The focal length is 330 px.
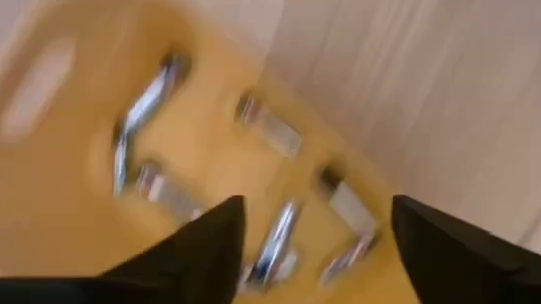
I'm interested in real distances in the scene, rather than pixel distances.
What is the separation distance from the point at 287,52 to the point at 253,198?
0.094 m

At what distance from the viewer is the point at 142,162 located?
21.8 cm

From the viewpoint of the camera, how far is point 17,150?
226mm

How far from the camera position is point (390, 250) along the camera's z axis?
8.28 inches

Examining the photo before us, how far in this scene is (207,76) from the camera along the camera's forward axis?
0.199 meters

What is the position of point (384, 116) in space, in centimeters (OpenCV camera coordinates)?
(6.8, -2.1, 19.1)

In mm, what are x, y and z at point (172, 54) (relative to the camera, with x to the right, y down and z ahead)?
(-58, -58, 199)

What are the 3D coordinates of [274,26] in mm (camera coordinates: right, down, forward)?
(3, -72, 188)

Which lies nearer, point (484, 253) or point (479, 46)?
point (484, 253)

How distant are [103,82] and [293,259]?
167 mm

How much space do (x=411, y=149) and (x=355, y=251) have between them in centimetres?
7.7

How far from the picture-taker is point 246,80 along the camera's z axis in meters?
0.197

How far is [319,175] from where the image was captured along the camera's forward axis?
205 millimetres

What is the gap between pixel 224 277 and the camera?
8.4cm

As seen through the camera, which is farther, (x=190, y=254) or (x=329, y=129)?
(x=329, y=129)

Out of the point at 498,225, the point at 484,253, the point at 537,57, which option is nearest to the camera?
the point at 484,253

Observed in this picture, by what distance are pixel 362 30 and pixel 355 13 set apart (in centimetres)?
1.0

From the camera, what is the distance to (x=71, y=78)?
0.210m

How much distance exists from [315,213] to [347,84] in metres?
0.084

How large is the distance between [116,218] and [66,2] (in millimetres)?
138

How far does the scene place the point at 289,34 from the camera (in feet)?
0.617

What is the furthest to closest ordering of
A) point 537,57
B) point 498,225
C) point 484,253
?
point 498,225 > point 537,57 > point 484,253
